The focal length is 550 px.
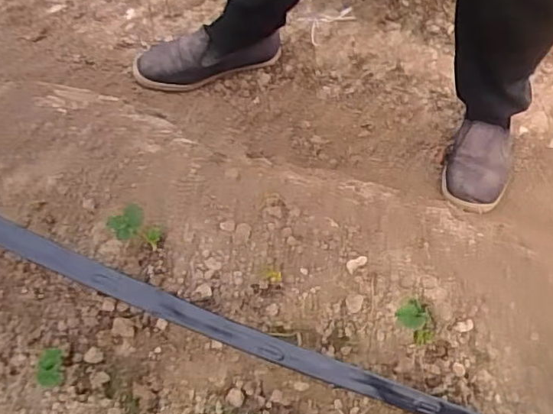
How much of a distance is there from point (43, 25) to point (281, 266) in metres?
0.876

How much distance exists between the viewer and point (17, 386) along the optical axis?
0.592 m

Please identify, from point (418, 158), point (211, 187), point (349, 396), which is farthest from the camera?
point (418, 158)

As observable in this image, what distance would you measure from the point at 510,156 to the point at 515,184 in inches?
2.46

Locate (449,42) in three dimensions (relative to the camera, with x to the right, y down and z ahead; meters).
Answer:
(0.364, -0.341, 1.120)

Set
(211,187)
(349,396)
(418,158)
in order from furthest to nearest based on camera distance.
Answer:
1. (418,158)
2. (211,187)
3. (349,396)

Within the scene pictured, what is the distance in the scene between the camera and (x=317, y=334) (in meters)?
0.578

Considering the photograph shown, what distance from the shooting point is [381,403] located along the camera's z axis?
54.0 cm

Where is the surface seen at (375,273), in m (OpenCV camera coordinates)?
(0.113, 0.075, 0.596)

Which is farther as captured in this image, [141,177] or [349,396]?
[141,177]

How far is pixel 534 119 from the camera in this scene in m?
1.026

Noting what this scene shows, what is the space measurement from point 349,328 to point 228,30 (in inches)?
25.72

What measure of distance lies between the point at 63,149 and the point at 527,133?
0.806m

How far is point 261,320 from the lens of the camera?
58.2 cm

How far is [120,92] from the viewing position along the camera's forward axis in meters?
1.046

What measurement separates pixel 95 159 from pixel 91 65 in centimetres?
50.0

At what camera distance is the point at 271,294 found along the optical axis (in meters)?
0.589

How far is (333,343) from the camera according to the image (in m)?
0.576

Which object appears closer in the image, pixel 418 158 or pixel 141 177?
pixel 141 177

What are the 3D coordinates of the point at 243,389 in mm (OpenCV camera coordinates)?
(-31, 190, 569)

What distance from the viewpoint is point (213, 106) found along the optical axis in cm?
106.4

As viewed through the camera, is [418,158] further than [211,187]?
Yes

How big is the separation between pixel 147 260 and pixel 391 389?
294 millimetres
